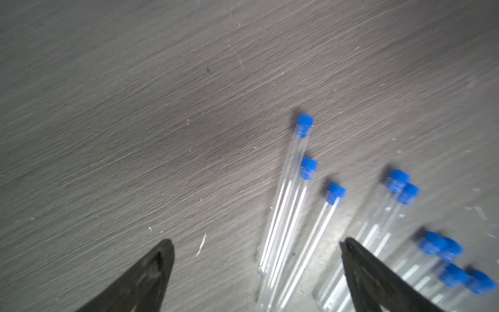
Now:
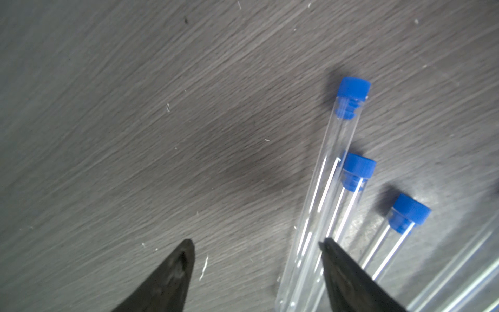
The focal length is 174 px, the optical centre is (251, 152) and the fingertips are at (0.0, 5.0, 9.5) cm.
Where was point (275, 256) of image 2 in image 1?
[257, 230]
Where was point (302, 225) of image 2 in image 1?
[275, 206]
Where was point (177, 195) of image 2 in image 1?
[186, 185]
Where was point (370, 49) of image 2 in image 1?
[314, 101]
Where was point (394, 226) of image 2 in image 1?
[329, 201]
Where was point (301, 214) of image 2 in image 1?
[275, 198]
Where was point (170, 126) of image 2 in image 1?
[187, 135]
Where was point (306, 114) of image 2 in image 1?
[279, 133]
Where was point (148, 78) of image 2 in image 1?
[175, 101]
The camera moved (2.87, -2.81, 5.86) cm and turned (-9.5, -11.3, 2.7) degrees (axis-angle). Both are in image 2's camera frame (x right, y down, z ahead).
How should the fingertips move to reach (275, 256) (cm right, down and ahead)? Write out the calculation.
Match in image 1: (257, 230)
Lens distortion: small
Corrected for the turn = (257, 230) rotated by (9.5, 11.3, -2.7) degrees = (294, 198)
Shift in y = 198 - 256 = -58 px
Pixels from centre = 198 - 152 = 46 px
Depth = (focal length * move down - pixels from centre * move ahead) / shift = (174 * (-2.81) - 46 * 5.86) / (-58) = (-488.94 - 269.56) / (-58) = -758.5 / (-58) = 13.1 cm
Right of the camera: about 1.8 cm
Down from the camera: about 7.3 cm
Offset = (right, down, depth) - fingertips = (1.8, 7.3, 13.1) - (0.0, 5.0, 9.5) = (1.8, 2.3, 3.6) cm
Is that point where the fingertips would close? no
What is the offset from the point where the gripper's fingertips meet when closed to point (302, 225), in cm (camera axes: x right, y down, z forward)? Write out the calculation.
Match in image 1: (275, 206)
Lens distortion: small
Corrected for the turn = (275, 206) rotated by (9.5, 11.3, -2.7) degrees = (312, 175)
Shift in y = 175 - 225 = -50 px
Pixels from centre = 175 - 152 = 23 px
Depth = (focal length * move down - pixels from centre * move ahead) / shift = (174 * (-2.81) - 23 * 5.86) / (-50) = (-488.94 - 134.78) / (-50) = -623.72 / (-50) = 12.5 cm
Right of the camera: about 3.7 cm
Down from the camera: about 4.9 cm
Offset = (right, down, depth) - fingertips = (3.7, 4.9, 12.5) - (0.0, 5.0, 9.5) = (3.7, -0.1, 3.0) cm
Is that point where the fingertips would close? no
